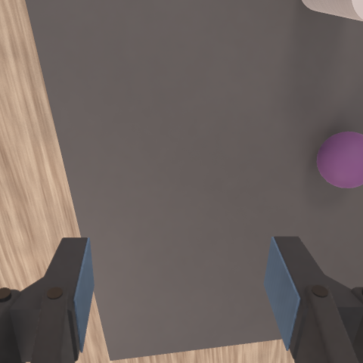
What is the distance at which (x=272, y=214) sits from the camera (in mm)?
359

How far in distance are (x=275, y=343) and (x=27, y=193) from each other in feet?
0.98

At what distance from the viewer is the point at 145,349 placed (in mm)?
418

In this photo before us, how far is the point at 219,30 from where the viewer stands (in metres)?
0.28

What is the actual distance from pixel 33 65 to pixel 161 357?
1.040 feet

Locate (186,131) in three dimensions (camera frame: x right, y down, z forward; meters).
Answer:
(0.004, -0.039, 0.314)

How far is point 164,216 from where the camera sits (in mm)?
346

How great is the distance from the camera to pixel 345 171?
0.30 meters

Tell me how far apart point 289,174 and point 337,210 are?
60mm

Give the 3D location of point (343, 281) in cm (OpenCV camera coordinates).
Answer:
(15.5, 9.6, 40.4)

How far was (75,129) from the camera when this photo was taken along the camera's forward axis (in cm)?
30.2

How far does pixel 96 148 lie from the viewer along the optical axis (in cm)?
31.1

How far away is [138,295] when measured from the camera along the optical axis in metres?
0.38

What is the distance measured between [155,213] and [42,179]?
0.318ft

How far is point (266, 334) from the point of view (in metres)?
0.43

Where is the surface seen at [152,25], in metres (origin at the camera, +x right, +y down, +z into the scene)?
(-0.020, -0.105, 0.276)
